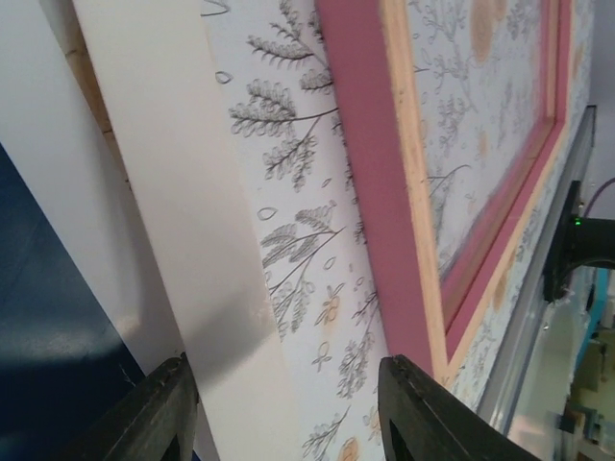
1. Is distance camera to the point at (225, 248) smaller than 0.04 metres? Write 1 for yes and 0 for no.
0
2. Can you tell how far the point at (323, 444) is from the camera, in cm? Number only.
15.3
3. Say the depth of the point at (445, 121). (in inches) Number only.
8.3
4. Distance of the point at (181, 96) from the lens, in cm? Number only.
7.9
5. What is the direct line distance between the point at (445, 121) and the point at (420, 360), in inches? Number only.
4.6
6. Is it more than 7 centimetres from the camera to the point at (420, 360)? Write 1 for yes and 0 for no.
1
